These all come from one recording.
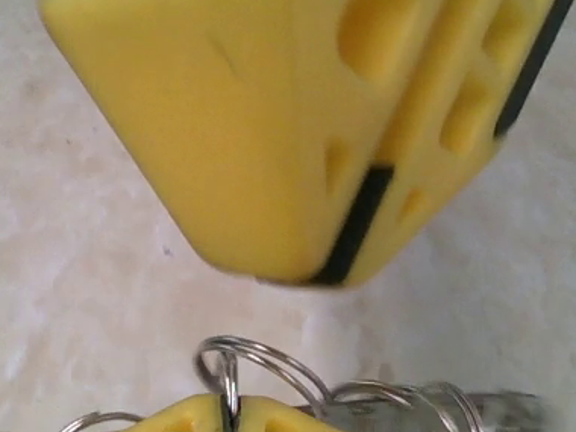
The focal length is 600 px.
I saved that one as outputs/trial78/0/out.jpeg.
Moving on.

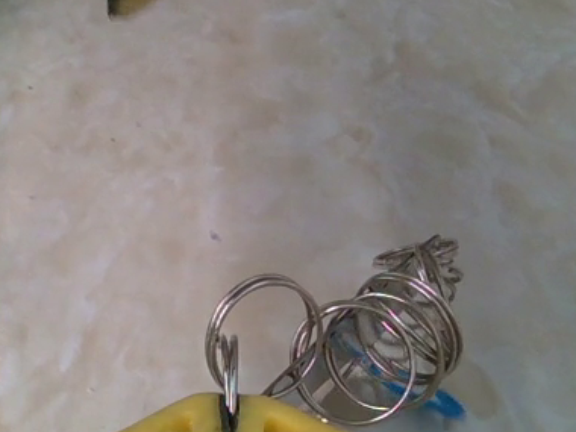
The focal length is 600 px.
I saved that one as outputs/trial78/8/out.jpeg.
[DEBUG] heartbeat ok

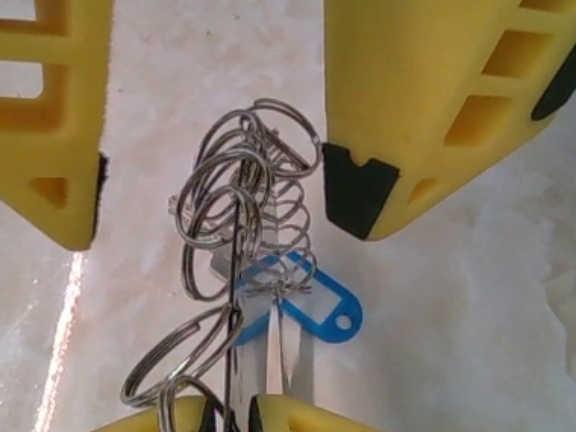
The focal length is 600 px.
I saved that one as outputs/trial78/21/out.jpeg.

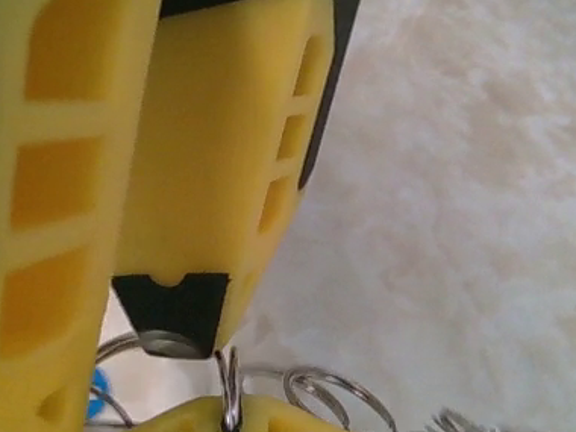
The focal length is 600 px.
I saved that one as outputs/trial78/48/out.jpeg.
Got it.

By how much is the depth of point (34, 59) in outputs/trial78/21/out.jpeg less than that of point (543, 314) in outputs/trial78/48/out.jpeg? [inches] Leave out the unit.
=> 10
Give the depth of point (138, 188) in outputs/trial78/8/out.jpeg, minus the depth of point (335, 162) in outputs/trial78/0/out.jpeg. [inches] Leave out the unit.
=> 10
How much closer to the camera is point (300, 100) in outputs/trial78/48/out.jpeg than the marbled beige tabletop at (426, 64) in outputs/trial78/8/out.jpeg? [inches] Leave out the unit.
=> 12
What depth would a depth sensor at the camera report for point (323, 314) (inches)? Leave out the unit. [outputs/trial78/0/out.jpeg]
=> 12
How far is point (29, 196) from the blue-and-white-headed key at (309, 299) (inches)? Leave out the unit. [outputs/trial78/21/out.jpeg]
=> 6
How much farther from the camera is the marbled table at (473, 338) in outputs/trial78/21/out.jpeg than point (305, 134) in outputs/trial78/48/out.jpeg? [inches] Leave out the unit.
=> 5
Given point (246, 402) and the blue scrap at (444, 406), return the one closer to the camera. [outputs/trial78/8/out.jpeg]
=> point (246, 402)
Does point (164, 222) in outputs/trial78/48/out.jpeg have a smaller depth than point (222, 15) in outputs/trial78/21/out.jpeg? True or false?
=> true
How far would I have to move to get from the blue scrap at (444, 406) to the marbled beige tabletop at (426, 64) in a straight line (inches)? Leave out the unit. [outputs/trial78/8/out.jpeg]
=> 9
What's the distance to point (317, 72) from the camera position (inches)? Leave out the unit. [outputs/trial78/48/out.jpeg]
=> 4
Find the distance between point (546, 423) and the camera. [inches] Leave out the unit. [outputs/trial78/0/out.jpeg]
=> 12
